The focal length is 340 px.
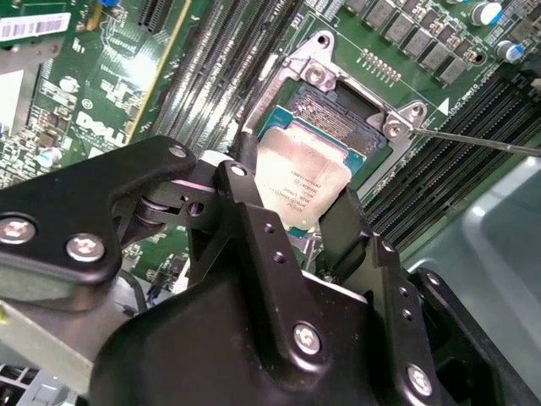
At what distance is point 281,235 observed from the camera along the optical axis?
0.088 m

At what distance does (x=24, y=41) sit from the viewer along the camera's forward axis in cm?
11.0

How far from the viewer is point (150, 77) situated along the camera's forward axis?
0.161 meters

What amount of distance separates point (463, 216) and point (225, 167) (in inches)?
5.81

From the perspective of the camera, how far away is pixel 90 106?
0.171 metres

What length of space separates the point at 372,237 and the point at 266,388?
81 mm

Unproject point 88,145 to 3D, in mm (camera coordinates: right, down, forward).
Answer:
(-99, -30, 182)

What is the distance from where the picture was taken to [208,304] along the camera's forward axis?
0.068 metres

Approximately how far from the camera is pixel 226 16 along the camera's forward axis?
0.143m

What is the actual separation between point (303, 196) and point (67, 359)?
11.5 cm

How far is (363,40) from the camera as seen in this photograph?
0.481 feet

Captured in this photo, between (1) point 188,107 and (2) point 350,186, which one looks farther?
(2) point 350,186

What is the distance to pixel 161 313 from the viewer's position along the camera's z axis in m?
0.062

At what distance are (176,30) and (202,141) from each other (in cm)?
6.3

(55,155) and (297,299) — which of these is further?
(55,155)

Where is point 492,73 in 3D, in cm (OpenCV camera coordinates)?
(10.1, -5.8, 15.0)

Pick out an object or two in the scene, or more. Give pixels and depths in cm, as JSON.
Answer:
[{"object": "open socket", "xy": [331, 105], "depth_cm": 16.0}, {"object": "cpu", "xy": [301, 183], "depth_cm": 15.3}]
